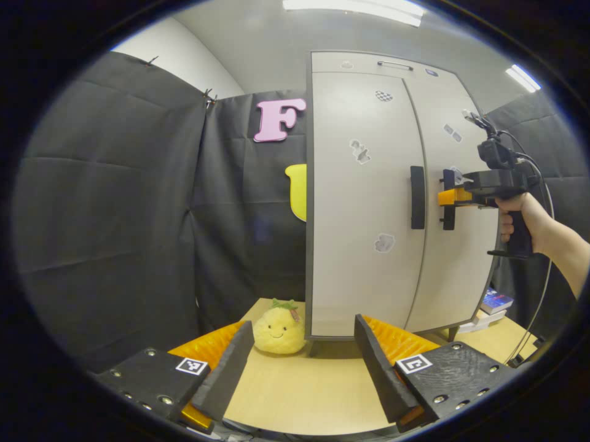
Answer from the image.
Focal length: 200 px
Question: Is the spot at pixel x=372, y=158 less than 200mm out from the lens?
Answer: no

Question: Is the yellow plush toy located at x=278, y=328 less than 960mm out from the lens?
Answer: yes

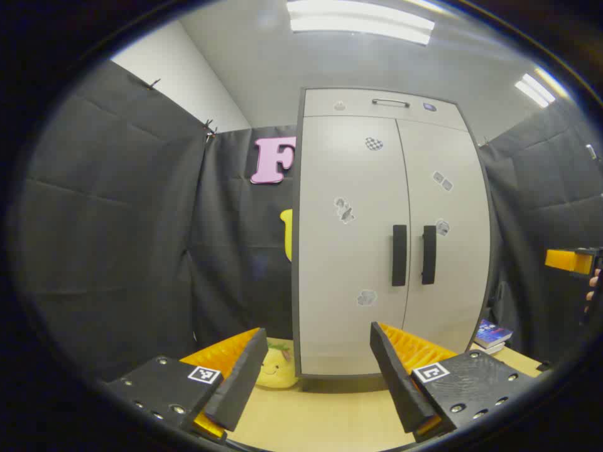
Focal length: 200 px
Question: Is the spot at pixel x=202, y=104 less than 600mm out from the lens?
Answer: no

Question: Is the yellow plush toy located at x=277, y=367 less than 200mm out from the lens?
Answer: no

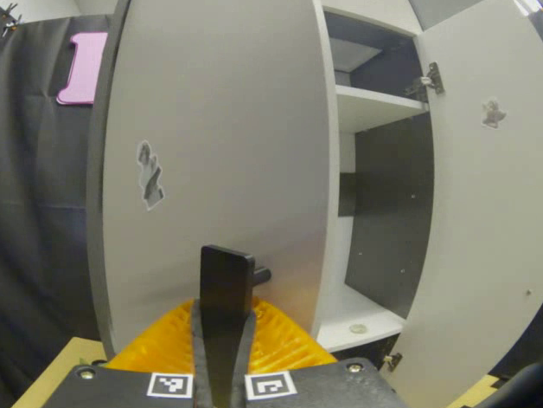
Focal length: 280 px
Question: Is the spot at pixel x=28, y=268 less than 600mm out from the lens?
Answer: yes

Question: Is the spot at pixel x=400, y=292 less than 300mm out from the lens?
Answer: yes

